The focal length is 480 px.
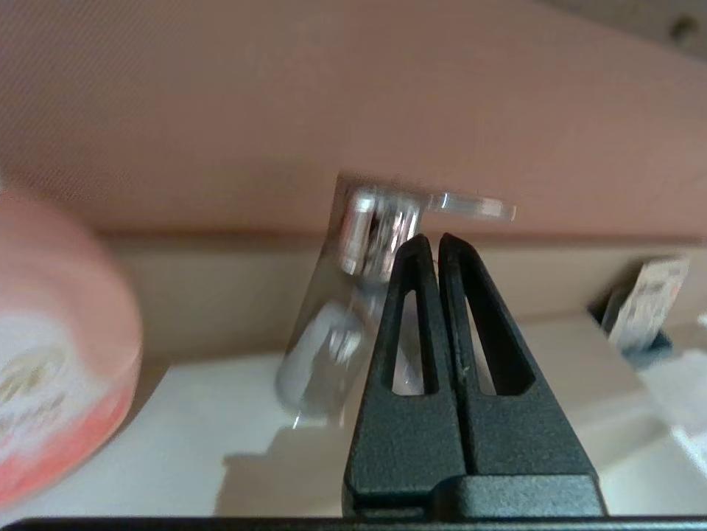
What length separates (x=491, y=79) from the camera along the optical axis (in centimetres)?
25.7

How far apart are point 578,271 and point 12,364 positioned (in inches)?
15.36

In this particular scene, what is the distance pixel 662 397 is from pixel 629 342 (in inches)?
2.95

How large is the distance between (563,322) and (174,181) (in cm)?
35.5

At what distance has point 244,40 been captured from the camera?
0.681 feet

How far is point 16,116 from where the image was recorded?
0.202 meters

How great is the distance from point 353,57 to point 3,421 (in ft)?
0.702

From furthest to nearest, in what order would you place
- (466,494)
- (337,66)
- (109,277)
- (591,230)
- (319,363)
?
(591,230) > (319,363) > (337,66) > (109,277) > (466,494)

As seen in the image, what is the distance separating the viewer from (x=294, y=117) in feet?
0.785

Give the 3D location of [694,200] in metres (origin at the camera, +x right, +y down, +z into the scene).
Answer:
(0.307, -0.058, 0.408)

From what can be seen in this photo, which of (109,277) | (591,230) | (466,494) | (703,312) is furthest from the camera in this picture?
(703,312)

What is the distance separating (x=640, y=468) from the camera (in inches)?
14.62

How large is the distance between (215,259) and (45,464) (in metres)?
0.126

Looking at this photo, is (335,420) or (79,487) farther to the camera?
(335,420)

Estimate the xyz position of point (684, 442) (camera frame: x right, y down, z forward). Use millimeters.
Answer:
(266, 142, 360)

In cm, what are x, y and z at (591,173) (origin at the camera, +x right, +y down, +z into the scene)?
(17.3, -6.7, 33.7)

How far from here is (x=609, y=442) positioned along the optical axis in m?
0.365

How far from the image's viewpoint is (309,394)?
0.988 ft

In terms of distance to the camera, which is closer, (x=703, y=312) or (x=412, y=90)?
(x=412, y=90)

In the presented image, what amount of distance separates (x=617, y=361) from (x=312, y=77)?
35.5 centimetres

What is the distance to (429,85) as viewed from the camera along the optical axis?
24.8cm

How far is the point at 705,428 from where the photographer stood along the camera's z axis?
0.452m

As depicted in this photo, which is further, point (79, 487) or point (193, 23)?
point (79, 487)
